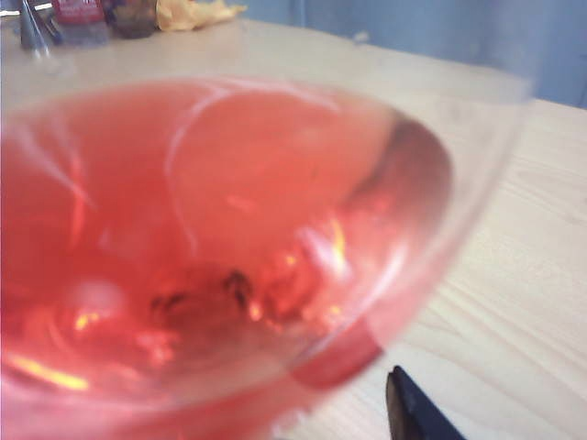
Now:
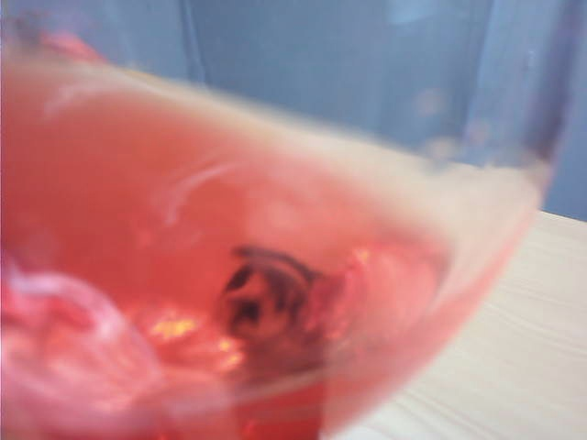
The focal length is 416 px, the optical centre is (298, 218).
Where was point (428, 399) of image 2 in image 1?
[567, 342]
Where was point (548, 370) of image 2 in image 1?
out of view
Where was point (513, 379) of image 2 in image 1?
out of view
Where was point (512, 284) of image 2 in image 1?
out of view
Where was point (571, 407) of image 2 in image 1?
out of view
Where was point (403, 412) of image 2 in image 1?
[524, 354]
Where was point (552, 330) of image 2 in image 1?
out of view
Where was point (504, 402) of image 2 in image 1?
out of view
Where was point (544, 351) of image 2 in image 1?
out of view
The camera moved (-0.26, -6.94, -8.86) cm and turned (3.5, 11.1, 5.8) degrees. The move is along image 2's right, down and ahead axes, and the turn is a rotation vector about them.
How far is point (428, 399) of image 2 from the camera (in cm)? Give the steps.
Match in image 1: (567, 342)
Lens distortion: small
Corrected for the turn = (567, 342) rotated by (-3.5, -11.1, -5.8) degrees = (479, 334)
Parallax in y = 334 − 399 = -65 px
Pixels from centre = 334 − 218 = 116 px
Depth = (focal length × move down − pixels from centre × move ahead) / parallax = (416 × (-6.94) − 116 × (-8.86)) / (-65) = (-2887.04 − (-1027.76)) / (-65) = -1859.28 / (-65) = 28.6 cm
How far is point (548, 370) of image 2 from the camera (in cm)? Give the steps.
Match in image 1: out of view, so can't triangulate
Depth ≈ 31.1 cm
